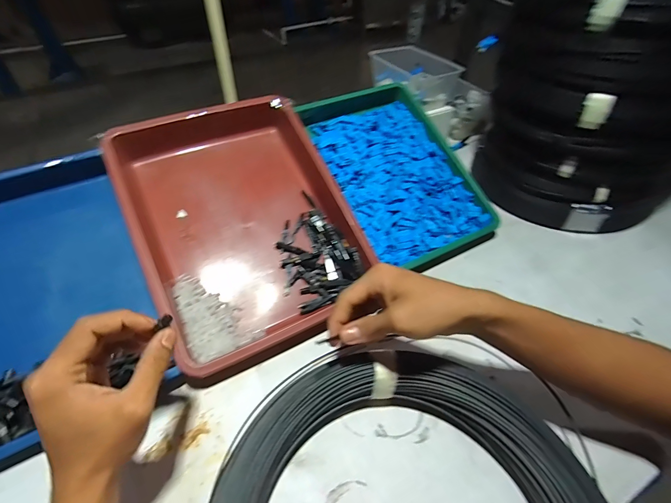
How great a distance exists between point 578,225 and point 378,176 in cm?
32.9

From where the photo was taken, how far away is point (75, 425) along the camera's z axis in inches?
8.76

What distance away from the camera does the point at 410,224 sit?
52.5 cm

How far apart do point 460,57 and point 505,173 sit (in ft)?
1.979

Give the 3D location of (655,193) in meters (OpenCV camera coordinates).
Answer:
(0.520, -0.094, 0.552)

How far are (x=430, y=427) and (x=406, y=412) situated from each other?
0.027 m

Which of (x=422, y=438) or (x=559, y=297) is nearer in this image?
(x=422, y=438)

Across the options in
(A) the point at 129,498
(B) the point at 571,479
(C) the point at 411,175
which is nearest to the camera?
(B) the point at 571,479

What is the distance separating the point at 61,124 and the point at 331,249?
2.433 m

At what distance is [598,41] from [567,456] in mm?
441

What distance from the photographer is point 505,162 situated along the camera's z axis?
0.567 meters

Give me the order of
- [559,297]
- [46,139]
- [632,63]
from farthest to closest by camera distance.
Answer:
[46,139]
[559,297]
[632,63]

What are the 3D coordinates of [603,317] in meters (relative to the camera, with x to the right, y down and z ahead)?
(0.345, 0.085, 0.438)

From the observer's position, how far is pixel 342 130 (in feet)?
1.888

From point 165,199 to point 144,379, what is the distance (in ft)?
0.985

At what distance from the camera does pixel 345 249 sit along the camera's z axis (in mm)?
485

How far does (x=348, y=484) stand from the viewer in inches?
12.58

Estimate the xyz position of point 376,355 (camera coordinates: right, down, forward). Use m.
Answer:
(0.042, 0.108, 0.354)

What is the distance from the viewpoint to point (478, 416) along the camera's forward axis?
320mm

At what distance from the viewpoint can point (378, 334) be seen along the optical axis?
0.305 metres

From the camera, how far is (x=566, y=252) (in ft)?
1.730

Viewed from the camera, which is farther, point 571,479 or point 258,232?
point 258,232
